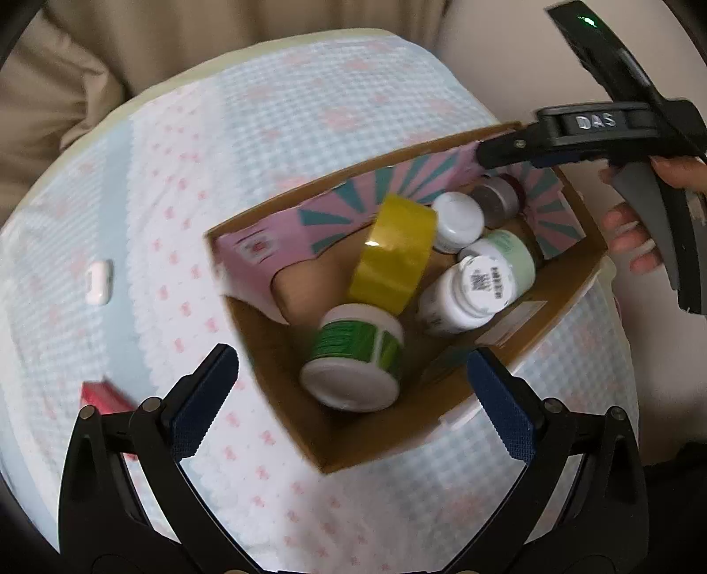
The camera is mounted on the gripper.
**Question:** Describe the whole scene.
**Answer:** An open cardboard box holding several bottles and jars and a shiny yellow item sits on a pale patterned cloth with checks and small pink motifs. Two dark gripper jaws reach in from the bottom, while a hand holds a black device at the right. A small white object and a red item lie on the cloth to the left.

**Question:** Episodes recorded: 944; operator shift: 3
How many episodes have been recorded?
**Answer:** 944 episodes

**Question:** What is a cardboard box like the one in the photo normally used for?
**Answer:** Storing or carrying things

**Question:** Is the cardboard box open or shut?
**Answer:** Open

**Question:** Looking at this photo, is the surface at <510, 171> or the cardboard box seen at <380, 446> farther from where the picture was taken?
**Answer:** The surface at <510, 171>

